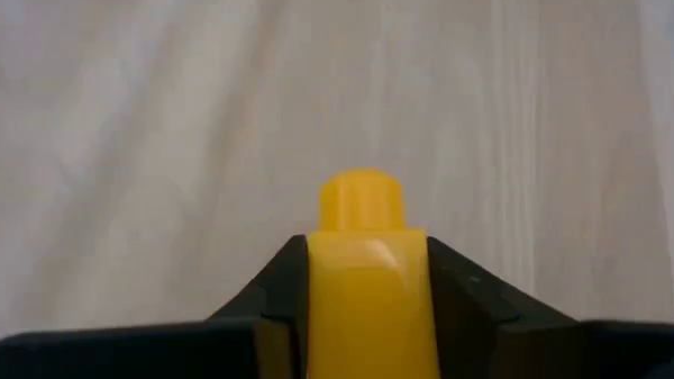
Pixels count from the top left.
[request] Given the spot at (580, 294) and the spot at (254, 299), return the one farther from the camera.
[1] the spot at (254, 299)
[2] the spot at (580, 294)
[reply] 2
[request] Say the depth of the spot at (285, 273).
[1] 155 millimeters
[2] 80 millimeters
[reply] 2
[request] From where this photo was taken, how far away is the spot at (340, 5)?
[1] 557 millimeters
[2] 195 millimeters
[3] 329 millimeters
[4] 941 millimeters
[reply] 2
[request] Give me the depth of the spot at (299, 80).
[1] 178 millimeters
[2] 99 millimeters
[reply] 1
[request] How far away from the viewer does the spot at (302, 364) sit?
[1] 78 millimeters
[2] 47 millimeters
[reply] 1
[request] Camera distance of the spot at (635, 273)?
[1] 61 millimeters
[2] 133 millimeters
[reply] 2
